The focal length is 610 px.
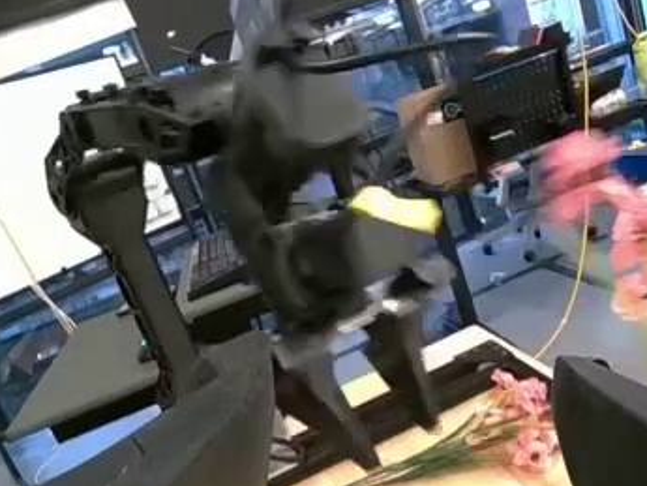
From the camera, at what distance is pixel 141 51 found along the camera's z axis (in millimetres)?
3353

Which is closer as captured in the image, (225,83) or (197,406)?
(197,406)

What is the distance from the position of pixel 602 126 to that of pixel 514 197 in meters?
1.077

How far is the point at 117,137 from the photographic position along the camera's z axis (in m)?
0.490

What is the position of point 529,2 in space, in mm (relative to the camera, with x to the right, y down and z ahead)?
(1329, -1539, 3918)

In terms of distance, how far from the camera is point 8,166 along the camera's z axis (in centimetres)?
280.7

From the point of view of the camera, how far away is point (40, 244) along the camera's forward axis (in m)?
2.877

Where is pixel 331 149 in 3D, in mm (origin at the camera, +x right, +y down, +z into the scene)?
(5, -48, 321)

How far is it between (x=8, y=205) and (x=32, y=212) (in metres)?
0.101

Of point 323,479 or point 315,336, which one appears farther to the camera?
point 323,479

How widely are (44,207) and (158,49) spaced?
42.13 inches

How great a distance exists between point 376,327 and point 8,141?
112.42 inches

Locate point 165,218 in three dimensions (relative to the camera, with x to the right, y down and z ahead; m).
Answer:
(-0.793, -0.119, 3.168)

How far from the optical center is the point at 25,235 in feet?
9.335

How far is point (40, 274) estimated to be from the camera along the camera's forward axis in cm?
288.5

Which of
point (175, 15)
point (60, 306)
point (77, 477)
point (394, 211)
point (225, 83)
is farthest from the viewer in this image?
point (175, 15)

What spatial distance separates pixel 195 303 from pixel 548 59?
1788mm

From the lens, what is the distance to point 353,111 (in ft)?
1.069

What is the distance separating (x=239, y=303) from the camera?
102.3cm

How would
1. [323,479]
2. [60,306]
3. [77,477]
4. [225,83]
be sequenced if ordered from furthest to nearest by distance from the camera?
[60,306] → [323,479] → [225,83] → [77,477]

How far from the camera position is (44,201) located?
2.884m

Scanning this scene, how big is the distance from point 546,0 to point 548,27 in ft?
6.608

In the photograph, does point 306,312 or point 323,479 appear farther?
point 323,479
